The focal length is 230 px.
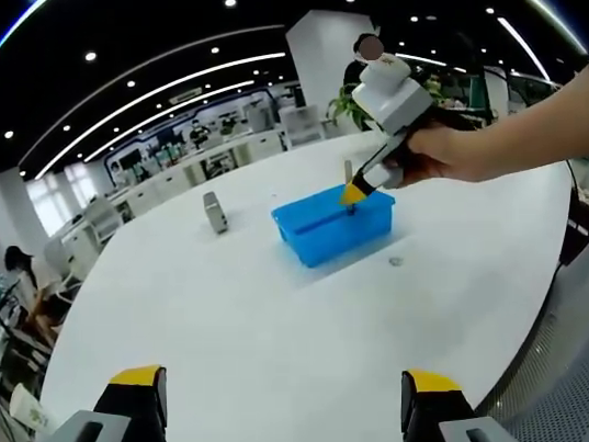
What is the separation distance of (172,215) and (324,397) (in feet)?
2.474

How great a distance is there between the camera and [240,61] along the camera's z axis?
152.74 inches

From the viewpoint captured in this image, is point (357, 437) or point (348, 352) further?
point (348, 352)

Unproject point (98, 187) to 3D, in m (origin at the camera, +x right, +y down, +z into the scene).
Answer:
(-4.981, -1.135, 4.346)

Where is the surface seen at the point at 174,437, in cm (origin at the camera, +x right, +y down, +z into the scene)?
(-11.8, 20.4, 12.7)

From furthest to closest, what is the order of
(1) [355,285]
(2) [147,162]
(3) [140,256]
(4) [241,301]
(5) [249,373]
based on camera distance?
(2) [147,162] > (3) [140,256] > (4) [241,301] > (1) [355,285] > (5) [249,373]

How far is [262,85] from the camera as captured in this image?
466.4 centimetres

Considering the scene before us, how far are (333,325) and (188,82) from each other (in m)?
5.518

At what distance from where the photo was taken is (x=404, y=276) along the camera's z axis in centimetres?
25.7

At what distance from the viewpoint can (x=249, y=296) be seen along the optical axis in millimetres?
293

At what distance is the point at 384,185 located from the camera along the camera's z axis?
25.4cm

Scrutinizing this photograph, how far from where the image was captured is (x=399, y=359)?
168 mm

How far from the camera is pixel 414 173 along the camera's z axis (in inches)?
9.70

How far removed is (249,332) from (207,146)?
4.802 meters

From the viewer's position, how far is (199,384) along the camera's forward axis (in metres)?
0.184

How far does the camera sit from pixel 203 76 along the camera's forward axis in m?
4.093

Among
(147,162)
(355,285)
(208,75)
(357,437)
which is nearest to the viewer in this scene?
(357,437)

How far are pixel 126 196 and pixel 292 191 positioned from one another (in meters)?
2.508

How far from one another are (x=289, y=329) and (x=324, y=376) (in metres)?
0.071

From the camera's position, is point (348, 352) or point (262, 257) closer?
point (348, 352)

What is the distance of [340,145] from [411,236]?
77.7 cm

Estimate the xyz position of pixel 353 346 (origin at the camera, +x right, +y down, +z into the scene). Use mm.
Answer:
(59, 119, 195)

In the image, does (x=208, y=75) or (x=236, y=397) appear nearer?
(x=236, y=397)
